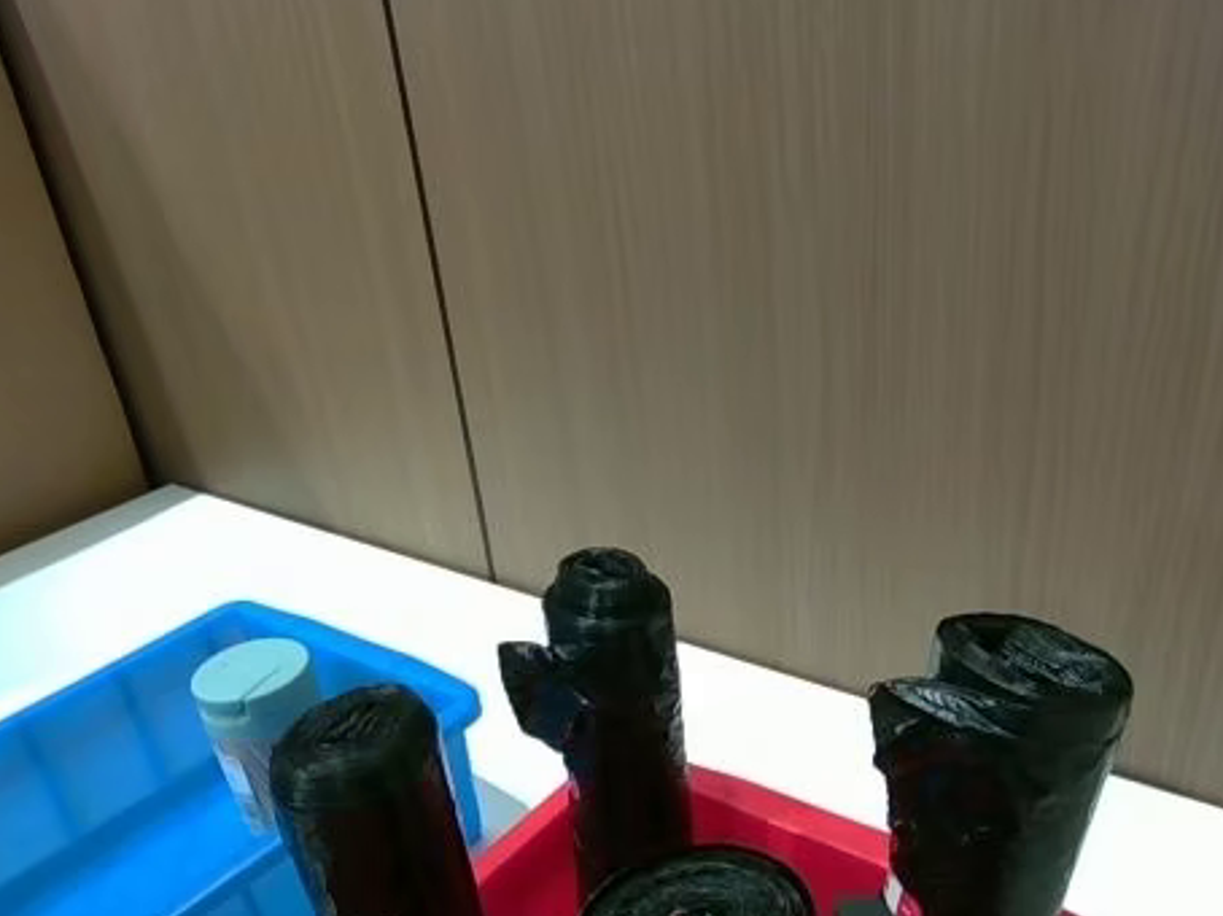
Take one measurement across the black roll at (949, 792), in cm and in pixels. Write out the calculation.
Real size ≈ 4.9 cm
Endpoints: (878, 767), (1081, 839)
Apparent size = sqrt((1081 - 878)^2 + (839 - 767)^2) = 215 px
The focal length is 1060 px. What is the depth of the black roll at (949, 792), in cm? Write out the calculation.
Depth = focal length * real size / apparent size = 1060 * 4.9 / 215 = 24.2 cm
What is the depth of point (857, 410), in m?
0.45
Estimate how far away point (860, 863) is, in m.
0.33
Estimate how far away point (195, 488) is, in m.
0.86
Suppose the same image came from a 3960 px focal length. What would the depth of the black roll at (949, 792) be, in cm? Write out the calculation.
Depth = focal length * real size / apparent size = 3960 * 4.9 / 215 = 90.3 cm
